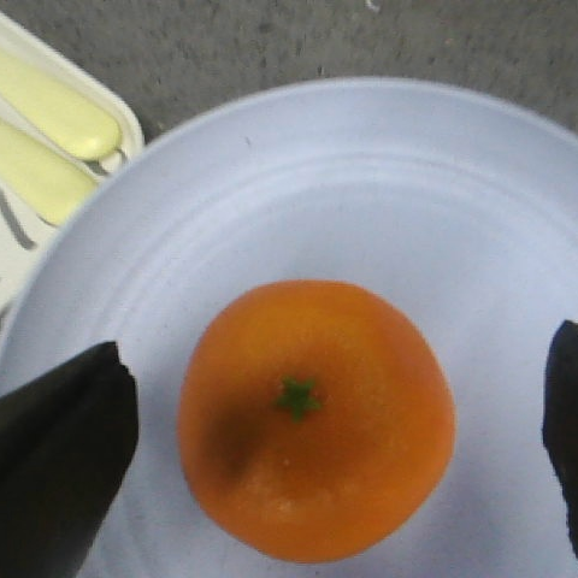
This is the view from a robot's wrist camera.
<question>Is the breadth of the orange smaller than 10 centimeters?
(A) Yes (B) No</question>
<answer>(A) Yes</answer>
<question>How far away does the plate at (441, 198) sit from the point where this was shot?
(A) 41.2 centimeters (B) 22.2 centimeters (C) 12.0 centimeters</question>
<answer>(B) 22.2 centimeters</answer>
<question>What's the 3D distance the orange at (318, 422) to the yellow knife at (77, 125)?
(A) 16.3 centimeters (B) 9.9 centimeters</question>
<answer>(A) 16.3 centimeters</answer>
